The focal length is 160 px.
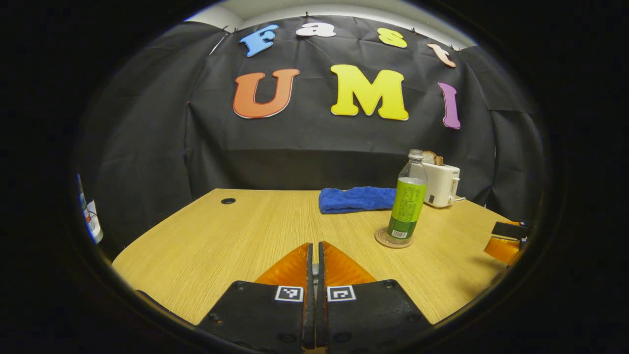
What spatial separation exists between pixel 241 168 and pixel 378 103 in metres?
0.68

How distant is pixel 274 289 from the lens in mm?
65

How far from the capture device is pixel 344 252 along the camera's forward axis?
0.841 ft

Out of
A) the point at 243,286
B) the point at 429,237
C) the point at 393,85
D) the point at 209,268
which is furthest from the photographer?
the point at 393,85

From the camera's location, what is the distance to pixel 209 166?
2.086 ft

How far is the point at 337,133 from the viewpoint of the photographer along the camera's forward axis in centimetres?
59.2

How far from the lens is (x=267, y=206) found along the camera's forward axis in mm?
463

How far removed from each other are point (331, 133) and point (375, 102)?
25.6 cm

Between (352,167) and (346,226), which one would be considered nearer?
(346,226)

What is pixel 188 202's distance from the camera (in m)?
0.61

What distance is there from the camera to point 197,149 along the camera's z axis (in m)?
0.61

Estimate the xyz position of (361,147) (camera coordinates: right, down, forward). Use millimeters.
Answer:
(192, -151, 591)

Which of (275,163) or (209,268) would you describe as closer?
(209,268)

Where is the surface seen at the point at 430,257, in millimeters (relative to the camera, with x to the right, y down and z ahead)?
(223, 167, 203)

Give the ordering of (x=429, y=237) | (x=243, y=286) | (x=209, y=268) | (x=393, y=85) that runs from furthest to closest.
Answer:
1. (x=393, y=85)
2. (x=429, y=237)
3. (x=209, y=268)
4. (x=243, y=286)

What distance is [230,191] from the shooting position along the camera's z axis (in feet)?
1.98

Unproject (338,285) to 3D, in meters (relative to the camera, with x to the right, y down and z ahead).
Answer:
(0.016, 0.075, 0.078)

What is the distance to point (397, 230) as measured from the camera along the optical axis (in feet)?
0.86

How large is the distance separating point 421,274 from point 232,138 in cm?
79.5

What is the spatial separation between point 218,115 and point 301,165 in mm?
497

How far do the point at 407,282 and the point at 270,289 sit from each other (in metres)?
0.22

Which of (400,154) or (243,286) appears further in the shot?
(400,154)

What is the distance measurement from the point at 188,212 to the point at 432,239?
26.26 inches
